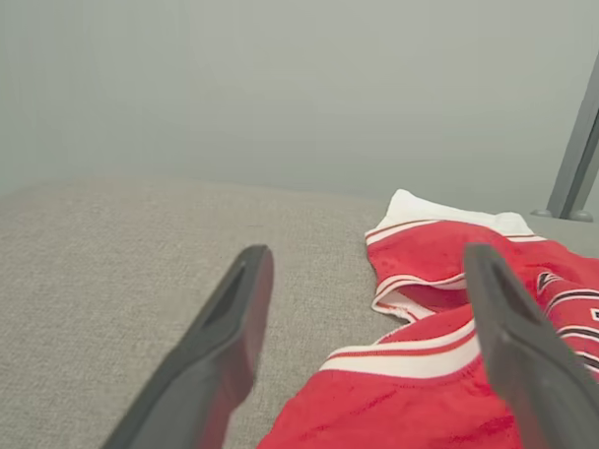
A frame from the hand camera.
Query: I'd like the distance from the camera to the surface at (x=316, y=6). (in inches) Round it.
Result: 25 inches
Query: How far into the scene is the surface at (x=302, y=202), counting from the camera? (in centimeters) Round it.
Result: 45 centimeters
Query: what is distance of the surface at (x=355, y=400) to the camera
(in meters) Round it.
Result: 0.22 meters
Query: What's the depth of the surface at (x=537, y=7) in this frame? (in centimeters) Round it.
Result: 58 centimeters
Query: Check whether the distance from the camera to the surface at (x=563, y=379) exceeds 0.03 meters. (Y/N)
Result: Y
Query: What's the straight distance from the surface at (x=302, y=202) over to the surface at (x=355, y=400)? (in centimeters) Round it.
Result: 25 centimeters
